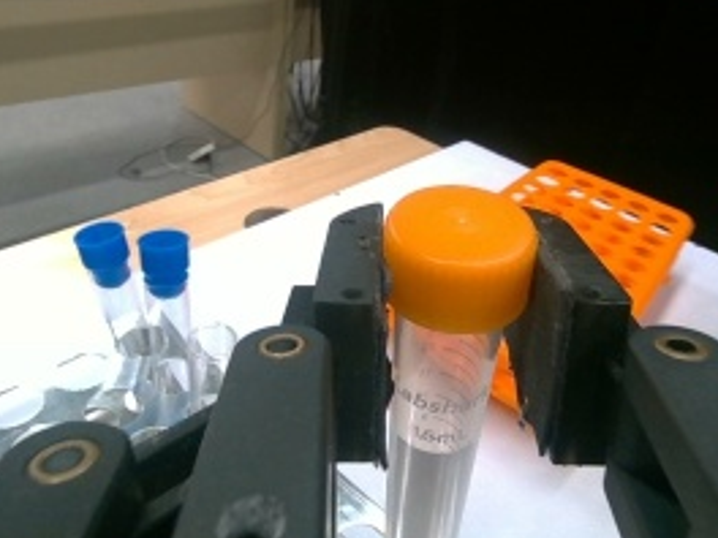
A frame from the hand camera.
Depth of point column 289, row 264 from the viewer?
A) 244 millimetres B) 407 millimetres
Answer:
B
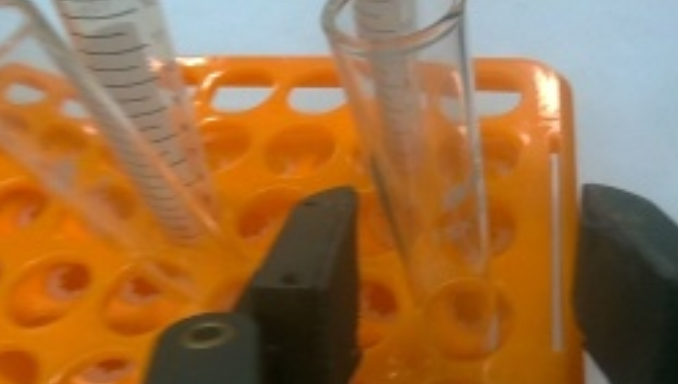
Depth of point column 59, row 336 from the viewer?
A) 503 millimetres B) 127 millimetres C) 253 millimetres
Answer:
B
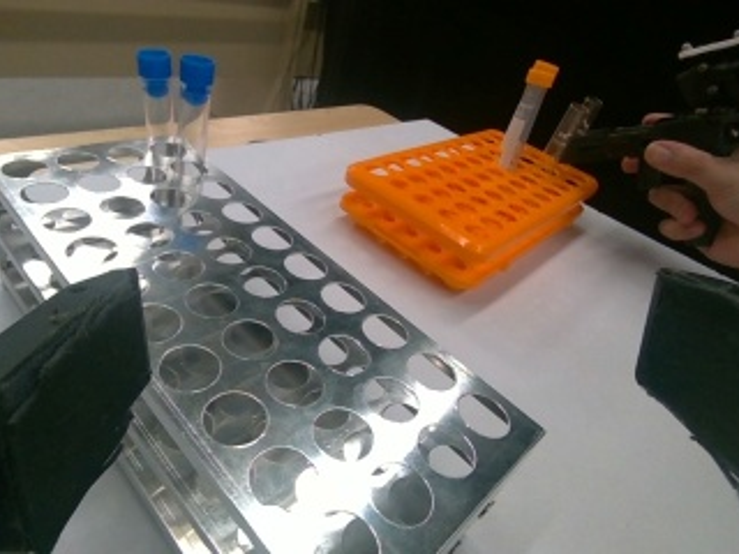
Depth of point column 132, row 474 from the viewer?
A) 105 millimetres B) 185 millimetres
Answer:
B
